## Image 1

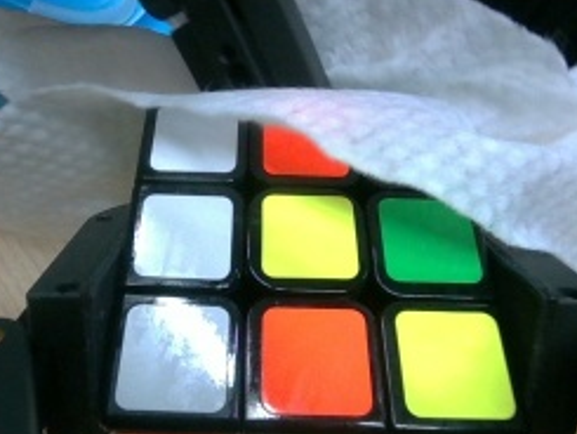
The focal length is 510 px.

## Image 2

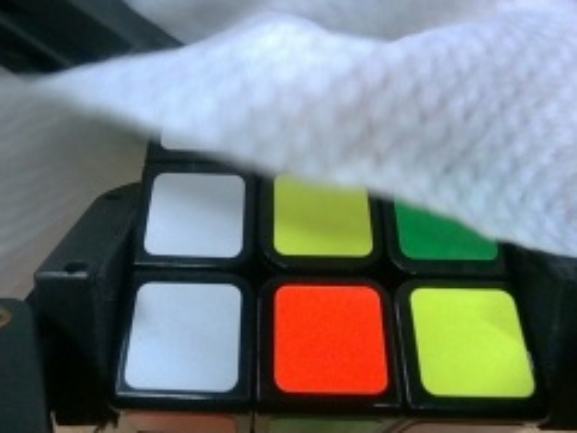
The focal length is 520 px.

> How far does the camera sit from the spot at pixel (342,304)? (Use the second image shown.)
It's about 6.8 centimeters away.
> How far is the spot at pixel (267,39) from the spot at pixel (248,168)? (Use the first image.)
4.0 centimeters
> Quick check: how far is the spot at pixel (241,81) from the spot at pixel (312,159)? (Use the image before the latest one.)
Roughly 3.8 centimeters in a straight line.
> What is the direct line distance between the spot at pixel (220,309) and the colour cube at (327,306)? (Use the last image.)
About 1.4 centimeters, straight-line.
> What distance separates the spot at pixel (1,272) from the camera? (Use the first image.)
I'd estimate 18.7 centimeters.
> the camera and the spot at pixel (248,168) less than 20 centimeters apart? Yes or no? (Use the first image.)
yes
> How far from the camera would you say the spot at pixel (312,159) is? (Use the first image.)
Roughly 9.6 centimeters.
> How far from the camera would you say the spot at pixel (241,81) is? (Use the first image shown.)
The spot at pixel (241,81) sits about 12.2 centimeters away.
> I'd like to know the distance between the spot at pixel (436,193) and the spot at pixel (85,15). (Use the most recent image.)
About 6.3 centimeters apart.
